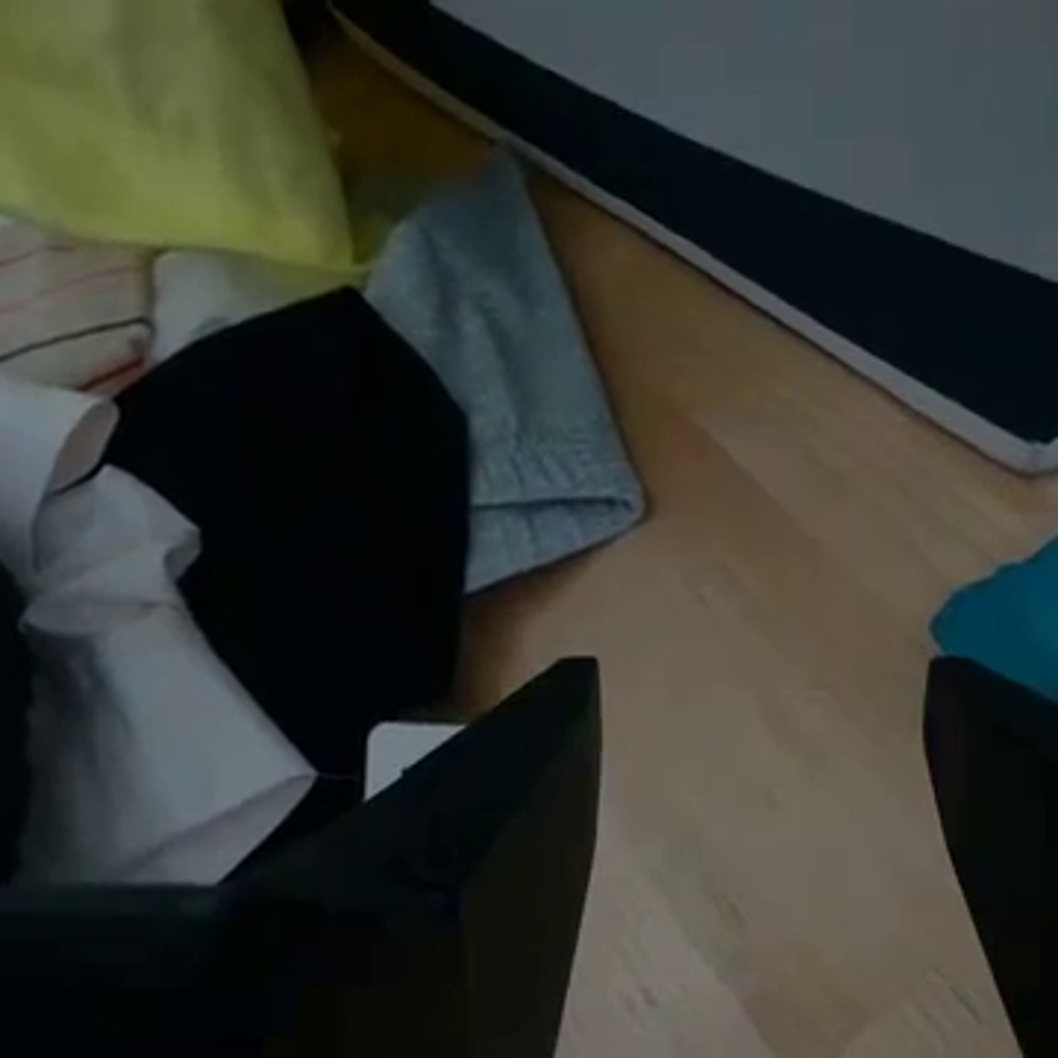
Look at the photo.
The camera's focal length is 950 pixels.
1. Suppose a fan blew on the yellow garment near (107, 119) from the side that faces the centre of the picture. Which way would it get pushed, right or left?
left
2. In which direction, right or left, would the dark cloth near (295, 430) travel across the frame if it were brought toward the middle?
right
